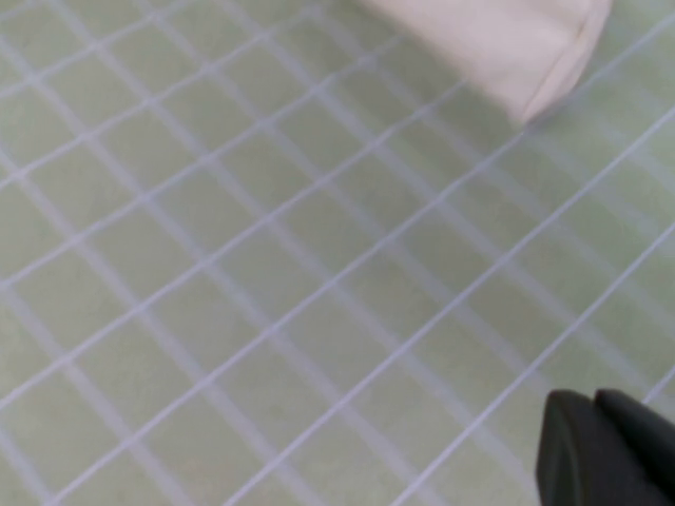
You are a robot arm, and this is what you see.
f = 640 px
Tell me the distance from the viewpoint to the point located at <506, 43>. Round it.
13 inches
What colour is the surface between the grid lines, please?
The surface is a muted green.
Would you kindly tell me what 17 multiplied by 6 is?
102
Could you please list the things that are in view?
A gridded surface, a beige object and a dark gripper tip
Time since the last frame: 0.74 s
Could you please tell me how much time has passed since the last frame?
0.74 s
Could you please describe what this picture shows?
A blurry close-up shows a green surface crossed by a grid of pale lines, with part of a beige object at the top and a dark gripper tip in the bottom right corner.
